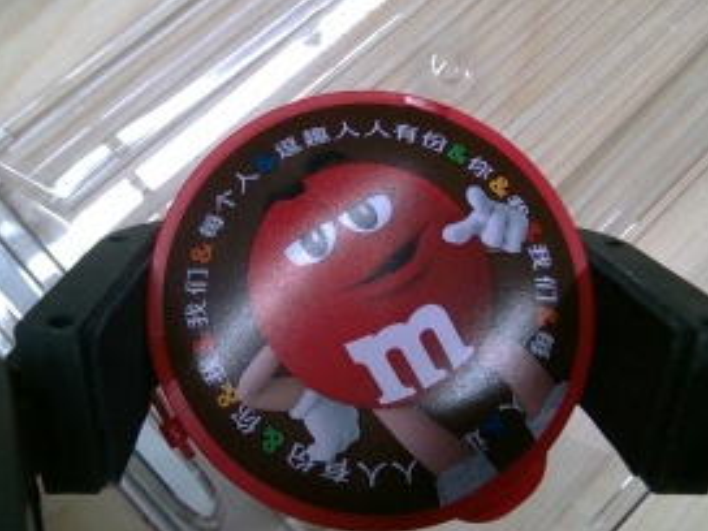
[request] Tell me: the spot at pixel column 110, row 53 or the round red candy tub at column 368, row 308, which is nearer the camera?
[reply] The round red candy tub at column 368, row 308, I think.
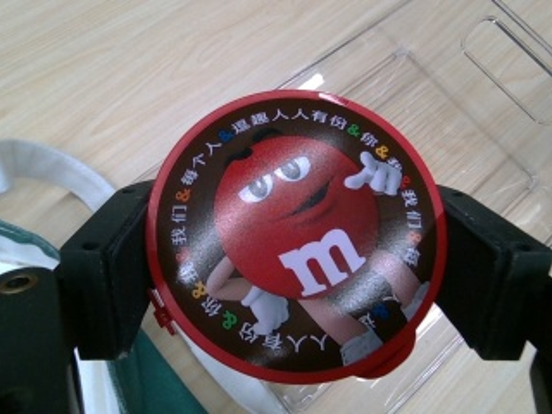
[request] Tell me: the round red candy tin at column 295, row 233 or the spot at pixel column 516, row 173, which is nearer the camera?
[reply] The round red candy tin at column 295, row 233, I think.
